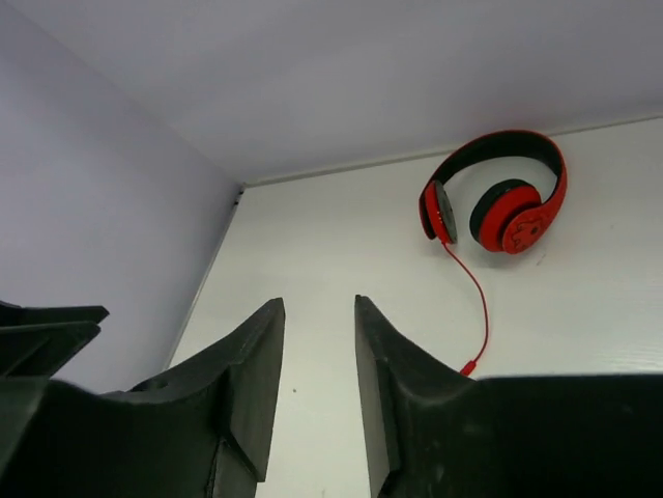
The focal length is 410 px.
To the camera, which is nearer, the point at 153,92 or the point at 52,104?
the point at 52,104

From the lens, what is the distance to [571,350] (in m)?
0.415

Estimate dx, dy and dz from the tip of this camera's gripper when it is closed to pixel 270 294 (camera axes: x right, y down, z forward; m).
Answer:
(-0.105, 0.055, 0.573)

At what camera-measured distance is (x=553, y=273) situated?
0.463m

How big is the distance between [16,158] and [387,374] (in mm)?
808

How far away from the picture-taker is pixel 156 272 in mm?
844

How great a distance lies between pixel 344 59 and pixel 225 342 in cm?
55.3

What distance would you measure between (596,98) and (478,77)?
0.144 metres

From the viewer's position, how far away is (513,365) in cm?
44.0

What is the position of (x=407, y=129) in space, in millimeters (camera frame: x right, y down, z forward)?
(119, -197, 656)

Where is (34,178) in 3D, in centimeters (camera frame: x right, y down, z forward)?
(-50.3, -12.3, 68.1)

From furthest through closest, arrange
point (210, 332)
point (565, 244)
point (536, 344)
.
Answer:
1. point (210, 332)
2. point (565, 244)
3. point (536, 344)

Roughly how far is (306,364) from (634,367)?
39.6 centimetres

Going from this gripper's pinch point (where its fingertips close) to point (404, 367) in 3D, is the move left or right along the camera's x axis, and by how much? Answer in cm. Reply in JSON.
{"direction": "right", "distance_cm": 1.9}

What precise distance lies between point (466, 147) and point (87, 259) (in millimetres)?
680

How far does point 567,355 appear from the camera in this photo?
41.5 centimetres

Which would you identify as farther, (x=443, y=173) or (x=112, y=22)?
(x=112, y=22)

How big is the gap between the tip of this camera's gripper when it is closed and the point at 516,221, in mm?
354

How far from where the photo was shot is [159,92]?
762mm

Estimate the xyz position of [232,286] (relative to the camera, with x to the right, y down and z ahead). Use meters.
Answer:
(-0.196, 0.068, 0.796)

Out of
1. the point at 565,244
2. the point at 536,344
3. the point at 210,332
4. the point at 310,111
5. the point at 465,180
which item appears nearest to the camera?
the point at 536,344

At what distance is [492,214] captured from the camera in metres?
0.440

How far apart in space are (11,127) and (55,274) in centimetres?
24.9

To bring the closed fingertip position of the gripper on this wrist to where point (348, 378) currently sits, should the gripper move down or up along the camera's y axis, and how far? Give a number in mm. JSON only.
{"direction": "down", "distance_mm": 150}

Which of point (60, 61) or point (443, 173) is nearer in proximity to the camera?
point (443, 173)

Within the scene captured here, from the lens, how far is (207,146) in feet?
2.899

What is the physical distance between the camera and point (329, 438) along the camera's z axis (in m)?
0.523
